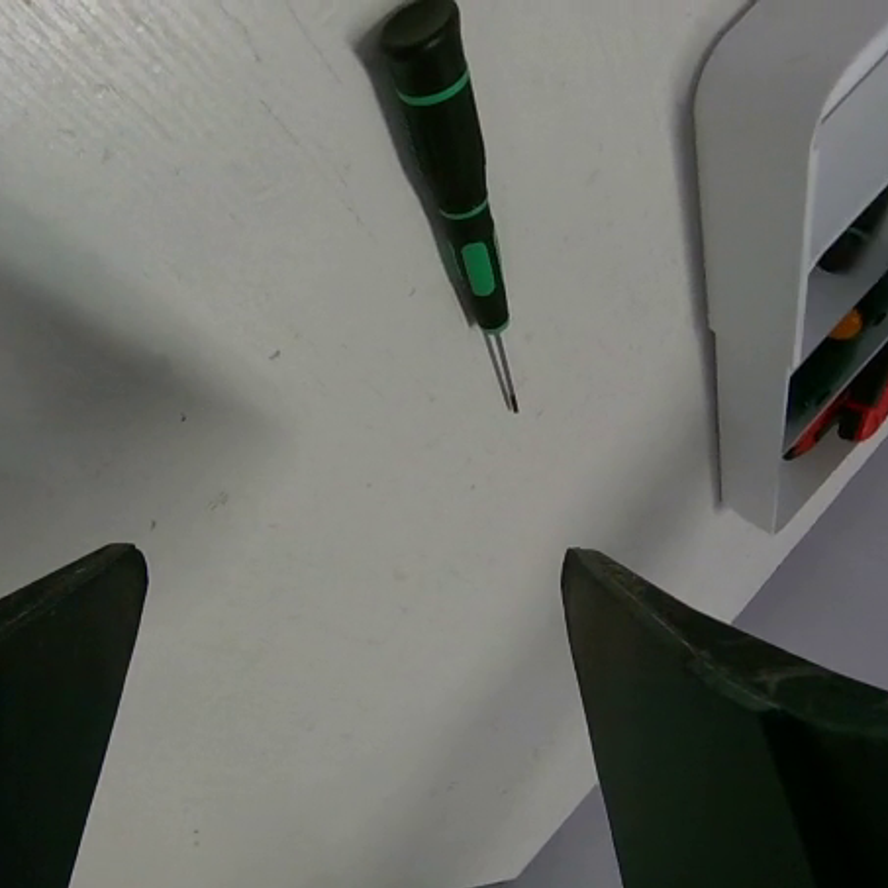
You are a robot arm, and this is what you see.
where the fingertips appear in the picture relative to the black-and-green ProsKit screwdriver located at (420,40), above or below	below
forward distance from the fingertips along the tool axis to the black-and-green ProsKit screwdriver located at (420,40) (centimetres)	8.6
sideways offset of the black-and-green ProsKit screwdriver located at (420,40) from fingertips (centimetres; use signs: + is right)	1.3
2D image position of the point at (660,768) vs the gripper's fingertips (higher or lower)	lower
